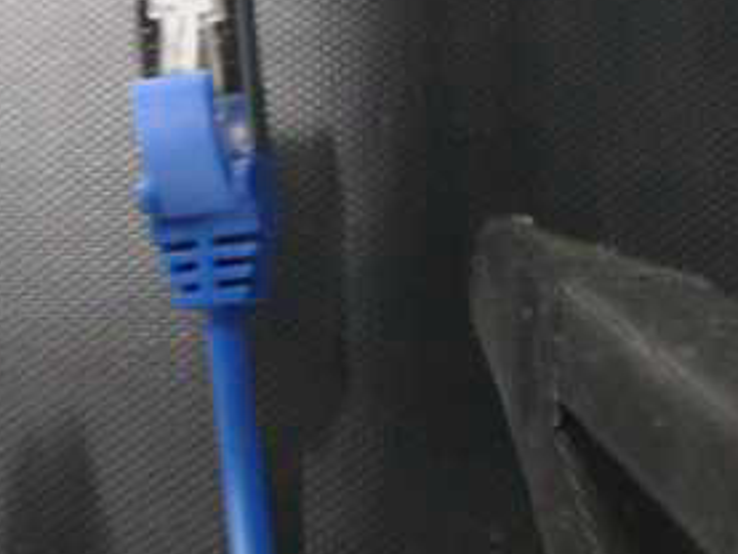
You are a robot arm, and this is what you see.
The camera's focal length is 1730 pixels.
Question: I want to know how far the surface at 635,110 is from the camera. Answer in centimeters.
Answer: About 20.2 cm.

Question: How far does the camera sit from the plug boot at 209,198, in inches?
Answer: About 6.8 in.

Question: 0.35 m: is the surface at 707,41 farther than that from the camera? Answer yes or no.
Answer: No.

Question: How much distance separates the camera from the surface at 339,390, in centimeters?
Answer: About 19.3 cm.

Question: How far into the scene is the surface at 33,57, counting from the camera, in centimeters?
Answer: About 20.4 cm.

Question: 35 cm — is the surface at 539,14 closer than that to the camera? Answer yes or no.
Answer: Yes.

